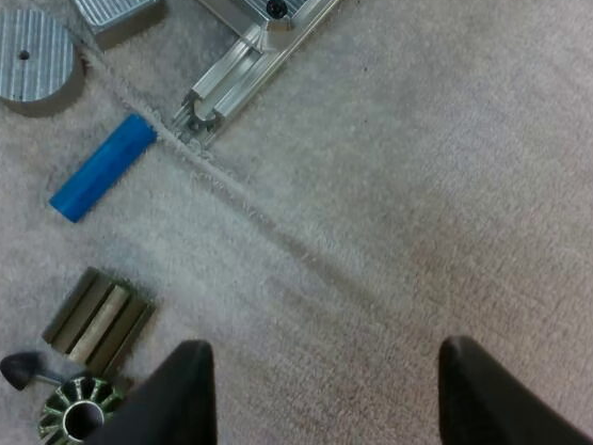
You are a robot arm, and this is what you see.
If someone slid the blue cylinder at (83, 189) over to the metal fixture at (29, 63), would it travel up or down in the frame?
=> up
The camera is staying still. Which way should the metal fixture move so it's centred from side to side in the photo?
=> right
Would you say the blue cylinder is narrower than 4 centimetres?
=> yes
